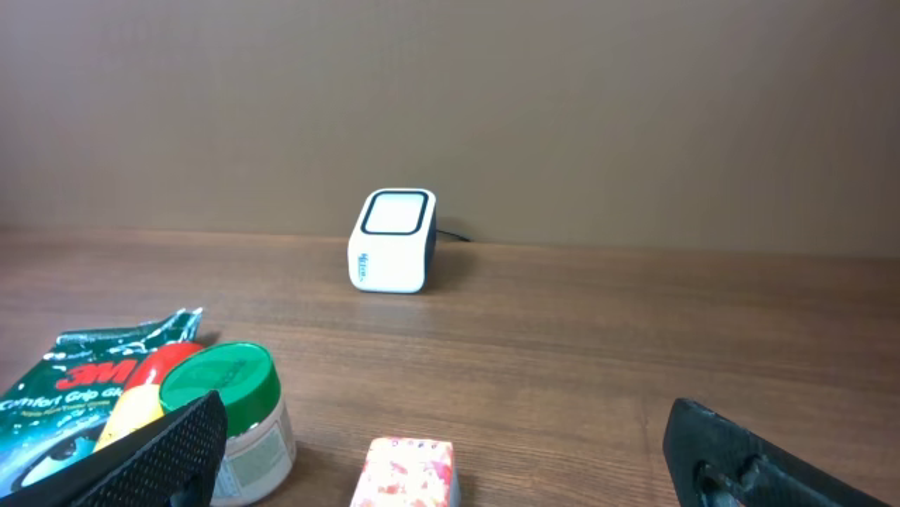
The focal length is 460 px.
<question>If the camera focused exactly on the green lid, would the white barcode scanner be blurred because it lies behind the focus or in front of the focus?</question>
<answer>behind the focus</answer>
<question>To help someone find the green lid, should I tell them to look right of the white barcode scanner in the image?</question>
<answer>no</answer>
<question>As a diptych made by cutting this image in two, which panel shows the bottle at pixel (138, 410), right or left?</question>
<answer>left</answer>
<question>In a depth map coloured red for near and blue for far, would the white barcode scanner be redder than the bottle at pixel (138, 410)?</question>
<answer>no</answer>
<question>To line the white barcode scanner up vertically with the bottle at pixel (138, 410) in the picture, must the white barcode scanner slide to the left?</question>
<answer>yes</answer>
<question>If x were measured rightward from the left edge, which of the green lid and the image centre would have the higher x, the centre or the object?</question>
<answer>the centre</answer>
